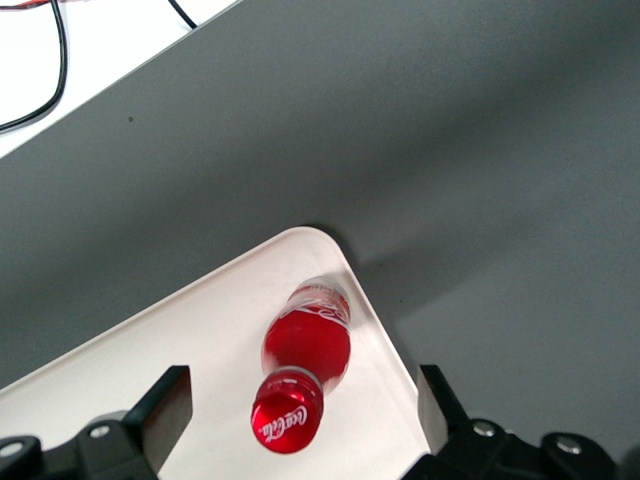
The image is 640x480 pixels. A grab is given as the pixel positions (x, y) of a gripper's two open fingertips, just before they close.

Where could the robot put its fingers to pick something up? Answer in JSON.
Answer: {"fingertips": [[240, 376], [347, 402]]}

